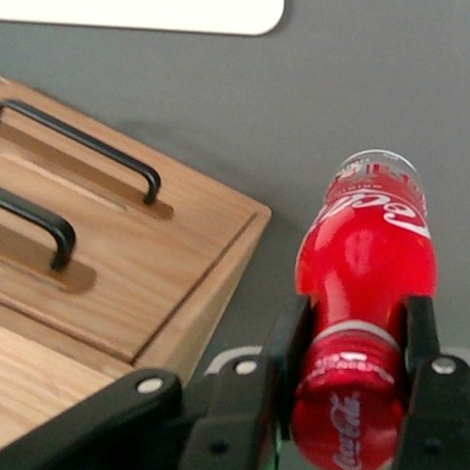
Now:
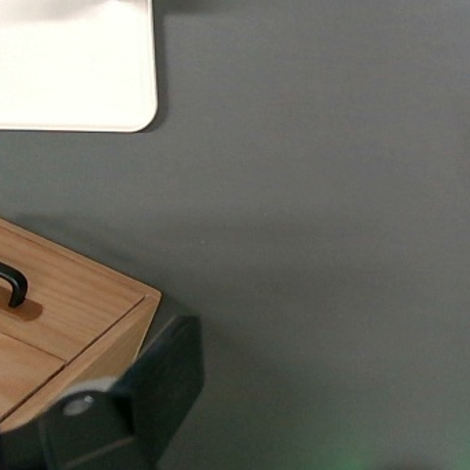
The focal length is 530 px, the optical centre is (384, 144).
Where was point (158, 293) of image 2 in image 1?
[267, 210]
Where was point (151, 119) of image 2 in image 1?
[275, 24]
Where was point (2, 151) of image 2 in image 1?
[107, 51]
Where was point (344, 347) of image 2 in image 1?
[455, 271]
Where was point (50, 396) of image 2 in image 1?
[212, 291]
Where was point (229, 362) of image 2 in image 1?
hidden
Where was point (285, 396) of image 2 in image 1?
hidden
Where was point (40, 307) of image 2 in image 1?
[170, 209]
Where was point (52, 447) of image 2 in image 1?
on the gripper
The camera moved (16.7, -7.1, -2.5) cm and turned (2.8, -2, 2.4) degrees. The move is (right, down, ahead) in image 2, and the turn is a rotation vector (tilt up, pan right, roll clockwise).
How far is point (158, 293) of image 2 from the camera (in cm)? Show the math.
In image 1: (267, 210)
Lens distortion: small
Corrected for the turn = (267, 210) rotated by (-2.8, 2, -2.4) degrees = (289, 240)
Shift in x = 289 − 158 = 131 px
Pixels from centre = 289 − 384 = -95 px
Depth = (focal length × move right − pixels from centre × move ahead) / shift = (530 × 16.7 − (-95) × (-2.5)) / 131 = (8851 − 237.5) / 131 = 8613.5 / 131 = 65.8 cm
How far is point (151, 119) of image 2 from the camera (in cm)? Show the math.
In image 1: (275, 24)
Lens distortion: small
Corrected for the turn = (275, 24) rotated by (-2.8, 2, -2.4) degrees = (291, 56)
Shift in x = 291 − 151 = 140 px
Pixels from centre = 291 − 384 = -93 px
Depth = (focal length × move right − pixels from centre × move ahead) / shift = (530 × 16.7 − (-93) × (-2.5)) / 140 = (8851 − 232.5) / 140 = 8618.5 / 140 = 61.6 cm
